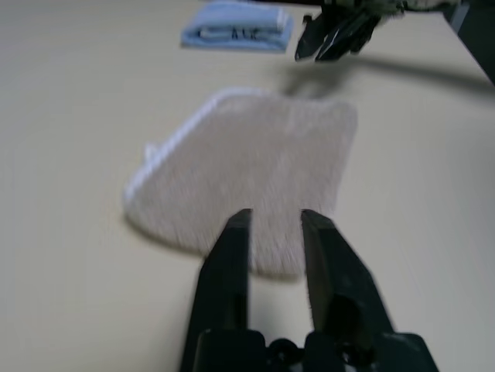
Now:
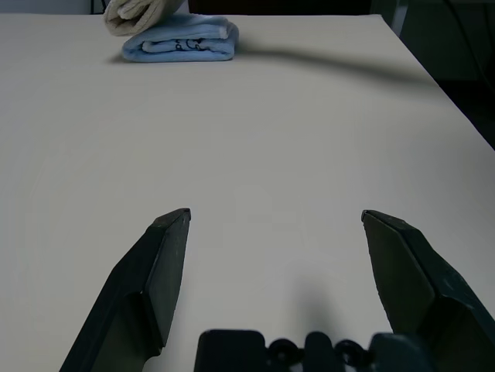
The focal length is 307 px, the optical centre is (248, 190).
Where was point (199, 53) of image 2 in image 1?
[254, 43]
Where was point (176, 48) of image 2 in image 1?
[232, 37]
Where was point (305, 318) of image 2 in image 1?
hidden
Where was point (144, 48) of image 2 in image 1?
[202, 34]
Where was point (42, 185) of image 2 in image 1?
[110, 157]
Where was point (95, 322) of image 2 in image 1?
on the gripper
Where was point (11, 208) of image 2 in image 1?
[84, 175]
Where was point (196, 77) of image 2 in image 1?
[250, 66]
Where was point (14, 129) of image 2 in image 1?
[83, 103]
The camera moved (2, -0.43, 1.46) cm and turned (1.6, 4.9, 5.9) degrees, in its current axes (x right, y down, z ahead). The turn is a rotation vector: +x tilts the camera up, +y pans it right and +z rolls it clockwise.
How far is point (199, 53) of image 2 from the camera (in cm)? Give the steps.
Same point in image 1: (254, 43)
Lens distortion: small
With the camera's turn undone = (254, 43) rotated by (-1.6, -4.9, -5.9) degrees = (213, 54)
Parallax in x = 213 - 199 = 14 px
Pixels from centre = 213 - 248 = -35 px
Depth = (focal length × move right - pixels from centre × move ahead) / parallax = (307 × 2 - (-35) × 1.46) / 14 = (614 - (-51.1)) / 14 = 665.1 / 14 = 47.5 cm
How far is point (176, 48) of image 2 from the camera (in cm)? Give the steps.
Same point in image 1: (232, 37)
Lens distortion: small
With the camera's turn undone = (232, 37) rotated by (-1.6, -4.9, -5.9) degrees = (191, 50)
Parallax in x = 191 - 176 = 15 px
Pixels from centre = 191 - 248 = -57 px
Depth = (focal length × move right - pixels from centre × move ahead) / parallax = (307 × 2 - (-57) × 1.46) / 15 = (614 - (-83.22)) / 15 = 697.22 / 15 = 46.5 cm
